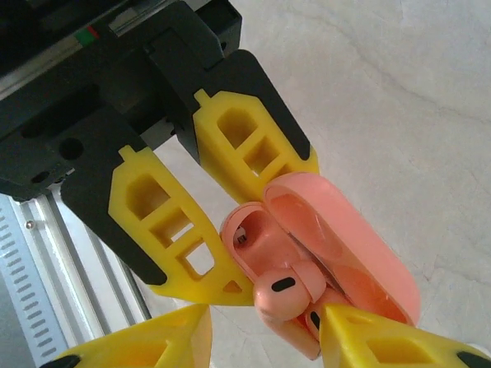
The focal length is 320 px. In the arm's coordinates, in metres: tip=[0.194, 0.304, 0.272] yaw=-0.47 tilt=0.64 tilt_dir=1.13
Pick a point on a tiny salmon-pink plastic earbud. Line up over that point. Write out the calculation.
Tiny salmon-pink plastic earbud: at (284, 291)
Going straight down, the gripper lands at: (264, 320)
Offset right in the picture: about 0.006 m
Offset up in the picture: about 0.009 m
Picture right, in the arm's axes = (cos(yaw), sin(yaw)) = (cos(-0.47), sin(-0.47)) = (0.892, -0.453)
Picture up, in the arm's axes = (-sin(yaw), cos(yaw)) = (0.453, 0.892)
Move = offset right * picture right + offset up * picture up = 0.006 * (0.892, -0.453) + 0.009 * (0.453, 0.892) = (0.009, 0.005) m
New position = tip + move = (0.194, 0.304) + (0.009, 0.005) = (0.203, 0.309) m
Distance to move = sqrt(0.009^2 + 0.005^2) = 0.010 m
Lined up before the move (within 0.02 m)? 0.010 < 0.02, so yes
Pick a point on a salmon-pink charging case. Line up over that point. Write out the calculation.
Salmon-pink charging case: at (305, 218)
Going straight down, the gripper lands at: (264, 320)
Offset right in the picture: about 0.012 m
Offset up in the picture: about 0.030 m
Picture right, in the arm's axes = (cos(yaw), sin(yaw)) = (cos(-0.47), sin(-0.47)) = (0.892, -0.453)
Picture up, in the arm's axes = (-sin(yaw), cos(yaw)) = (0.453, 0.892)
Move = offset right * picture right + offset up * picture up = 0.012 * (0.892, -0.453) + 0.030 * (0.453, 0.892) = (0.024, 0.021) m
New position = tip + move = (0.194, 0.304) + (0.024, 0.021) = (0.218, 0.325) m
Distance to move = sqrt(0.024^2 + 0.021^2) = 0.032 m
Lined up before the move (within 0.02 m)? 0.032 >= 0.02, so no
